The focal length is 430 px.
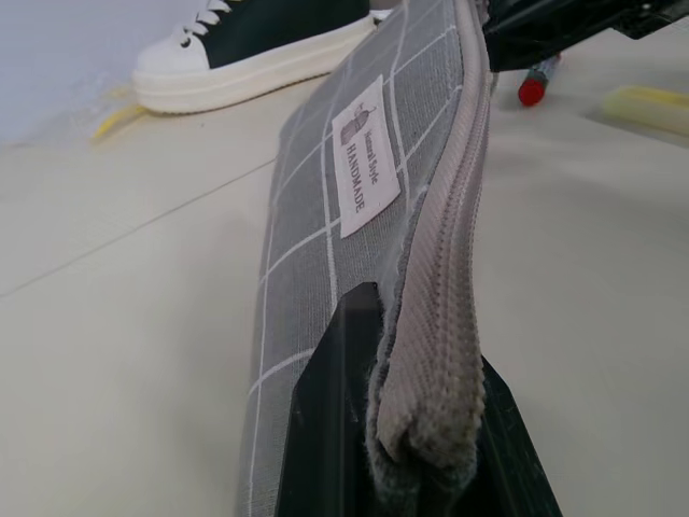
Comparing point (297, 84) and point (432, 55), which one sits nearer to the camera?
point (432, 55)

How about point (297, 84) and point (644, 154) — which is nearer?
point (644, 154)

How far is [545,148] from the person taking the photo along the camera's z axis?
10.31 inches

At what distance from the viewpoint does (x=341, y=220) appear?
0.120 m

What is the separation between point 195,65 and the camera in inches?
15.95

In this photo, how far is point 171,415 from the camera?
0.156 m

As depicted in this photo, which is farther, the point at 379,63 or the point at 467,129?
the point at 379,63

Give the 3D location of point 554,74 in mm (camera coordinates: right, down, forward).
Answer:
(170, -150, 340)

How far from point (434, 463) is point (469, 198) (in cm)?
4.3

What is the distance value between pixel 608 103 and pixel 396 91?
0.235 m

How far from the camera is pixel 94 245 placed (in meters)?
0.279

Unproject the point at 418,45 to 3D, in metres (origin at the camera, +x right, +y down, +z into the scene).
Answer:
(0.022, -0.065, 0.127)

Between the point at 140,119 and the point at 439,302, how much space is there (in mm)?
483

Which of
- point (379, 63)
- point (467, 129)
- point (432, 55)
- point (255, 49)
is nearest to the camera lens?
point (467, 129)

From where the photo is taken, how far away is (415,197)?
0.095 meters

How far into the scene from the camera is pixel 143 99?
42.8cm

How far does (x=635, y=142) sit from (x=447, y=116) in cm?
21.6

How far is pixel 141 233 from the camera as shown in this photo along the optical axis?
0.278 m

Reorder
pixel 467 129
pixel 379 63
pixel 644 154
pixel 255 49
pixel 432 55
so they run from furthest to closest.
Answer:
pixel 255 49 → pixel 644 154 → pixel 379 63 → pixel 432 55 → pixel 467 129

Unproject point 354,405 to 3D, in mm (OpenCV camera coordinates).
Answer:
(2, 21, 61)

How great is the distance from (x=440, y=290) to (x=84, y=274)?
254 mm

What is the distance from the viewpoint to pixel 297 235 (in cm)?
14.1

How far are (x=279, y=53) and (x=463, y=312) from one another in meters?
0.420
